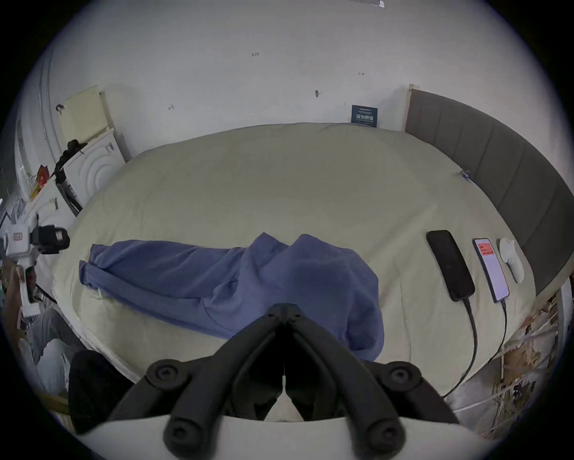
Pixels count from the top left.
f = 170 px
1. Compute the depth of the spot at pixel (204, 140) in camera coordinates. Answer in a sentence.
The spot at pixel (204, 140) is at a depth of 0.813 m.
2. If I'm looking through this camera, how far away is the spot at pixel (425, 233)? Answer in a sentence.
The z-distance from the camera to the spot at pixel (425, 233) is 0.264 m.
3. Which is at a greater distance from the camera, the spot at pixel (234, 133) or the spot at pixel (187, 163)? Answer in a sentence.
Checking the spot at pixel (234, 133) against the spot at pixel (187, 163), the farther from the camera turns out to be the spot at pixel (234, 133).
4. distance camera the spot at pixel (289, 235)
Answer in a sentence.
Measured from the camera, the spot at pixel (289, 235) is 0.284 m away.
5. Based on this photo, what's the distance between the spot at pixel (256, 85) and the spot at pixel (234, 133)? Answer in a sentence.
The vector from the spot at pixel (256, 85) to the spot at pixel (234, 133) has a length of 0.337 m.
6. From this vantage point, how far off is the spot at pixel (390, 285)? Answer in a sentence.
The spot at pixel (390, 285) lies at roughly 0.212 m from the camera.
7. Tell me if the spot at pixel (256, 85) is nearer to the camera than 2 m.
yes
